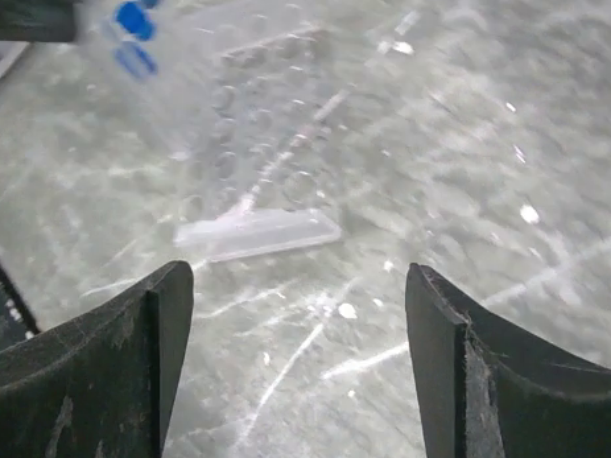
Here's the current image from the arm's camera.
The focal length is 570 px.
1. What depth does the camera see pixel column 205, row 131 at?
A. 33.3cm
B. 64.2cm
A
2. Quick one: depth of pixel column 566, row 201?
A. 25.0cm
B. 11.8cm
A
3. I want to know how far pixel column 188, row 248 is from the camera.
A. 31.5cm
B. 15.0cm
A
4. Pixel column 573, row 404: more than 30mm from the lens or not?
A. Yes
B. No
A
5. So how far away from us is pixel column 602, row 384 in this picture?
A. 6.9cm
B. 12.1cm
A
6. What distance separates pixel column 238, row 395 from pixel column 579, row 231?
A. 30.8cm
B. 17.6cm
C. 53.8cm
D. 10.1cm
B
